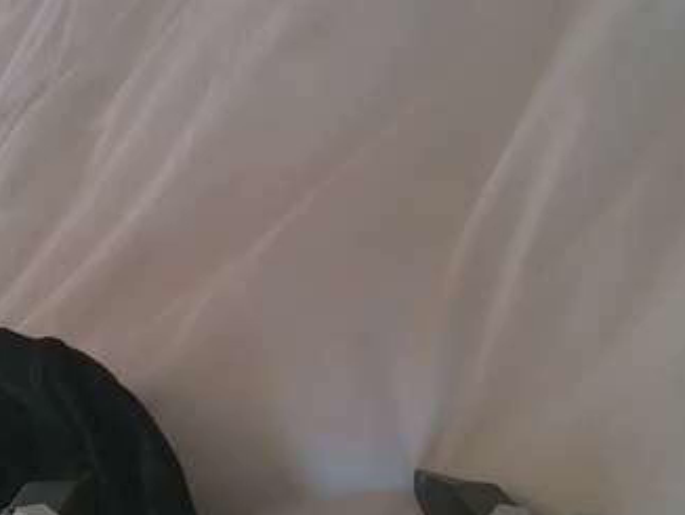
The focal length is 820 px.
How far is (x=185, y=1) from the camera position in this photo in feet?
1.586

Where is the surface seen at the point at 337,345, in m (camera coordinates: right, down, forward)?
(-0.002, 0.025, 0.236)

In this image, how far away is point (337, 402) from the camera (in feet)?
0.734

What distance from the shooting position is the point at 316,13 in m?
0.358

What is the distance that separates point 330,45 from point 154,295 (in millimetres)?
124

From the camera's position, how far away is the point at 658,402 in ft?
0.563

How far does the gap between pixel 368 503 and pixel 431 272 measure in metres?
0.068

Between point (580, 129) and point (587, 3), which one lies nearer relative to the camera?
point (580, 129)

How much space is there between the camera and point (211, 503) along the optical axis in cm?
22.5

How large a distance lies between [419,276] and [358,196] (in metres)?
0.048

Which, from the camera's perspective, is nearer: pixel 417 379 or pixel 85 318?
pixel 417 379

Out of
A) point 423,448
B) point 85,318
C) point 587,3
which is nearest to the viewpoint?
point 423,448

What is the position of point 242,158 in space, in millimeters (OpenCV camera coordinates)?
(-39, -38, 322)

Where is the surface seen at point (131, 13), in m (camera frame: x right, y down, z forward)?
(-0.138, -0.159, 0.532)

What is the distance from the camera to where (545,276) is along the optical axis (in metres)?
0.209

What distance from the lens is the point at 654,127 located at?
0.719 ft

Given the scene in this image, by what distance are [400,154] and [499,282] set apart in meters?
0.074

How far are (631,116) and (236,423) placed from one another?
135mm

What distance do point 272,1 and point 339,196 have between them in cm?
15.4

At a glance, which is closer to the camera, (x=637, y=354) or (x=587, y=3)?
(x=637, y=354)

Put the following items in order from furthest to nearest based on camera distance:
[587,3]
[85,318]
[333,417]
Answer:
1. [85,318]
2. [587,3]
3. [333,417]

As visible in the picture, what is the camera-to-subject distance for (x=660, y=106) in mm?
222

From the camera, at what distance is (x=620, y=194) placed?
0.212 metres
